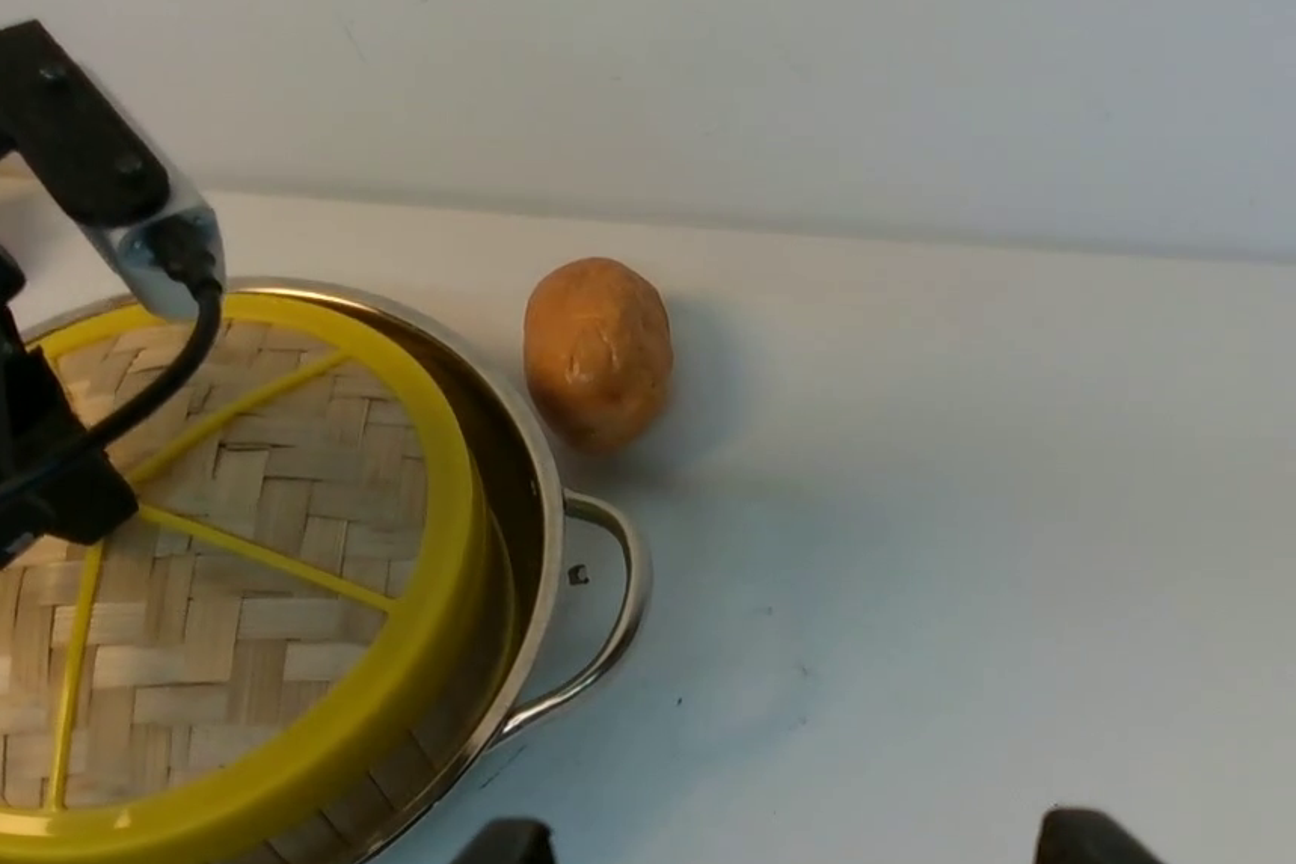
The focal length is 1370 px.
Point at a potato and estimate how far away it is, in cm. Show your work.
Position in the image: (593, 312)
Opposite edges: (598, 258), (598, 453)
Apparent size = 453 − 258 = 195 px
True size ≈ 8.1 cm
Depth = focal length × true size ÷ apparent size = 1370 × 8.1 ÷ 195 = 56.9 cm
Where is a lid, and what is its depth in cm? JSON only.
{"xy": [266, 614], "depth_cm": 42.9}
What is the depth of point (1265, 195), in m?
0.60
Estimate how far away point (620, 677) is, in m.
0.53
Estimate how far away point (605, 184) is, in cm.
64.7
